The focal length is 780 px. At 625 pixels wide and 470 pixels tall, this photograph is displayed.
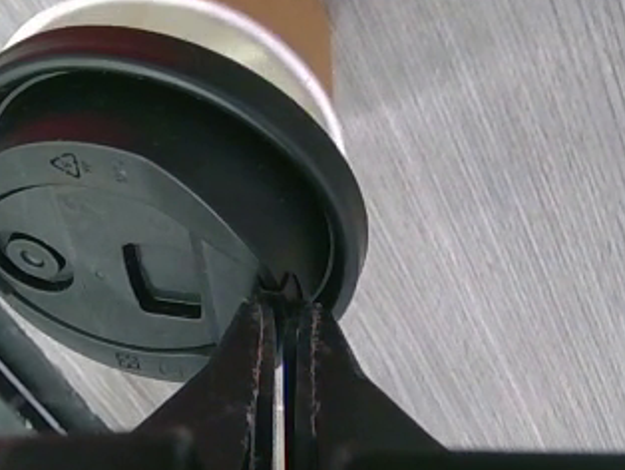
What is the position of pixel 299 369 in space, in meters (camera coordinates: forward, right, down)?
(0.105, -0.002, 0.018)

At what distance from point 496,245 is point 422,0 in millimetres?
103

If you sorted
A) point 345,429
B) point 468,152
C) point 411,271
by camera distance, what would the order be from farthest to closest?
point 411,271 > point 468,152 > point 345,429

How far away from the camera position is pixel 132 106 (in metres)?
0.141

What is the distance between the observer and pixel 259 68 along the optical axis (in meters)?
0.156

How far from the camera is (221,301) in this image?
0.153m

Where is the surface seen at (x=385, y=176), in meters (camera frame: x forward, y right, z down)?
(0.289, 0.027, -0.022)

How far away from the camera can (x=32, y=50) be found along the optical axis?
0.146m

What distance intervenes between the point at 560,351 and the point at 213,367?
260 mm

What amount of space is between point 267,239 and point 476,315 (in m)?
0.201

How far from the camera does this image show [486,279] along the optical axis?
0.314m

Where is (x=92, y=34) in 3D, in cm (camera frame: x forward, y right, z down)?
(14.5, -4.1, -3.7)

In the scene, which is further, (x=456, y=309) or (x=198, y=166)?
(x=456, y=309)

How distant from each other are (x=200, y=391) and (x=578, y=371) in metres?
0.278

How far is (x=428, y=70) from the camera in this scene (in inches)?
10.31

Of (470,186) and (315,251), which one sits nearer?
(315,251)

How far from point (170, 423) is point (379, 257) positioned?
0.758 feet

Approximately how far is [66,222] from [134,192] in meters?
0.021

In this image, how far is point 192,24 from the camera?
0.153m

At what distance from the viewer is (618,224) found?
0.291m

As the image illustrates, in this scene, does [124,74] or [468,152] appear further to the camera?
[468,152]

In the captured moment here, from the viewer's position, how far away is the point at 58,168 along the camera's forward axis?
0.142 metres

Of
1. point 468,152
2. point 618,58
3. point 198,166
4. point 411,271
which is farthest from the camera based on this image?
point 411,271
